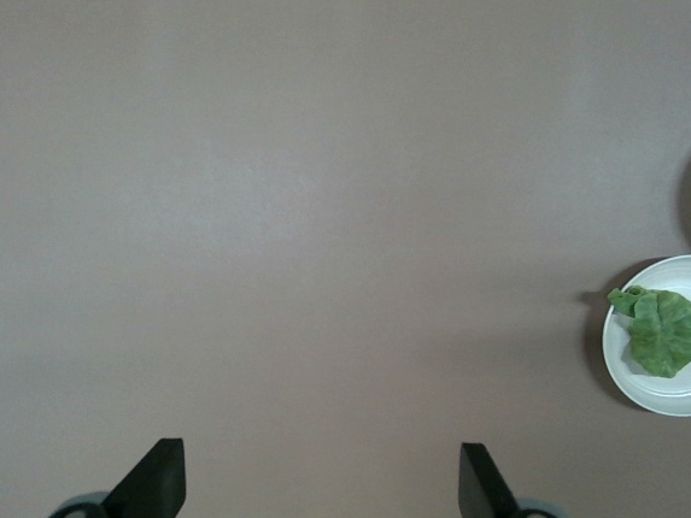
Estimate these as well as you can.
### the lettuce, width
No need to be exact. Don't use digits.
Eight centimetres.

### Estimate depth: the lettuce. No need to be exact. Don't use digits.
Fifty-six centimetres.

